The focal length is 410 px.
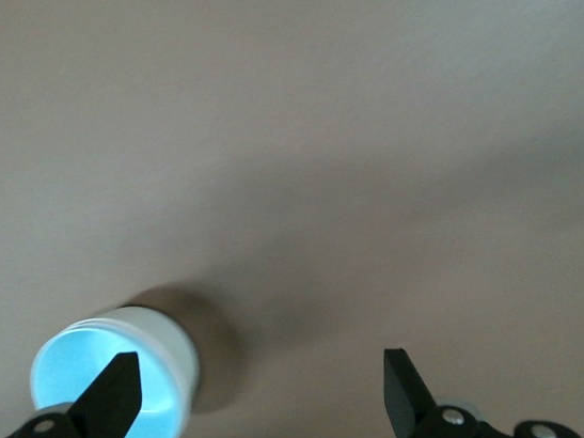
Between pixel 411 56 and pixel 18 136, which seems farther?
pixel 18 136

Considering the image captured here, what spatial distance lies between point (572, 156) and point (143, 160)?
298 millimetres

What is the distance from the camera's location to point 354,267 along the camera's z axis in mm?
306

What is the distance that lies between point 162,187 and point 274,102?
0.364ft

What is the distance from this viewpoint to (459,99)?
0.863 feet

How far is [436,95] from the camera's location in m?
0.265

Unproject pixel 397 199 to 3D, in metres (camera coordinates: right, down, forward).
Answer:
(0.073, -0.014, 0.287)

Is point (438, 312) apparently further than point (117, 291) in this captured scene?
No

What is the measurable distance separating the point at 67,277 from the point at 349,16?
30.5cm

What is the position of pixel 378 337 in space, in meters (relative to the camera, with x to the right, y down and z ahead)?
(0.065, 0.089, 0.315)

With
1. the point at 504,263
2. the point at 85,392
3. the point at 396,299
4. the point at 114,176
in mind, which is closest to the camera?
the point at 85,392

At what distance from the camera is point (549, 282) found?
0.917ft

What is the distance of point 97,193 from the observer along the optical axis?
331mm

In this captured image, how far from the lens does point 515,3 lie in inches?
9.57

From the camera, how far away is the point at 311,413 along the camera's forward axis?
34.2 cm

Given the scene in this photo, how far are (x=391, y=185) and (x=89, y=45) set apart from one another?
0.809ft

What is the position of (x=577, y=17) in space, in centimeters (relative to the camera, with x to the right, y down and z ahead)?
(16.8, -11.9, 23.9)

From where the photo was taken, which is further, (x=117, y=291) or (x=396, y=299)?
(x=117, y=291)

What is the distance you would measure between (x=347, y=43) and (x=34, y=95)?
0.246m

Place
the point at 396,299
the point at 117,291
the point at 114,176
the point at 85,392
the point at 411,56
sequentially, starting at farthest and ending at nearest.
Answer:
the point at 117,291 > the point at 114,176 > the point at 396,299 > the point at 411,56 > the point at 85,392

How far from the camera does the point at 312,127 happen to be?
28.7 centimetres

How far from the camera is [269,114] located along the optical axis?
29.0cm

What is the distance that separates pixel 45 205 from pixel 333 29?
268 millimetres
